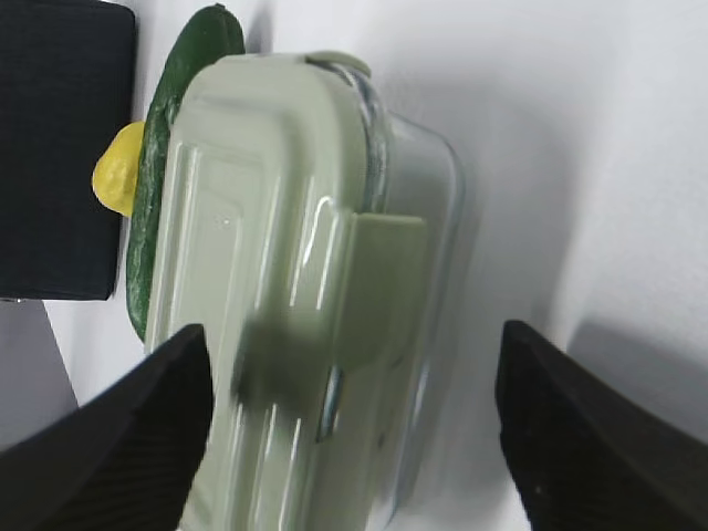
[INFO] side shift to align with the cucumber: left by 2.4 inches
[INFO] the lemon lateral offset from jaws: left by 5.2 inches
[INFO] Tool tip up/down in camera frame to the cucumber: up
